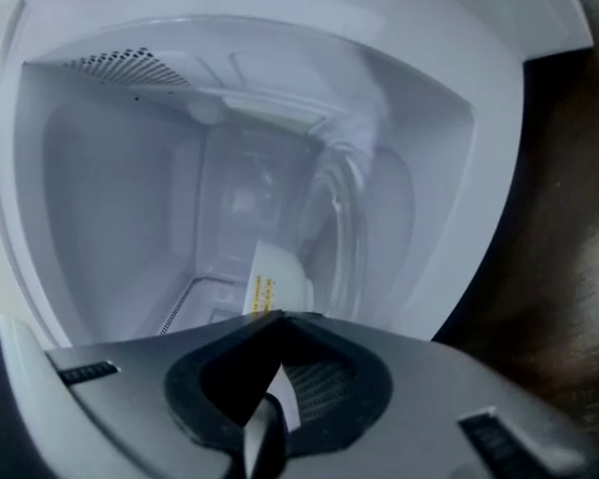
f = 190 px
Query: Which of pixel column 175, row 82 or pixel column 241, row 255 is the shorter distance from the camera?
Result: pixel column 175, row 82
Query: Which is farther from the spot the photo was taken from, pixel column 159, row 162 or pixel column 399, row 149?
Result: pixel column 159, row 162
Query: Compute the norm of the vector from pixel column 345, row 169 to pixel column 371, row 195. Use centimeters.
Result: 4.2
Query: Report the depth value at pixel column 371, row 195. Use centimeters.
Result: 9.8
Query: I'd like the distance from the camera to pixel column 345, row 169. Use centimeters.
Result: 13.0
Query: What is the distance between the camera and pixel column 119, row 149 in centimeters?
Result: 8.9
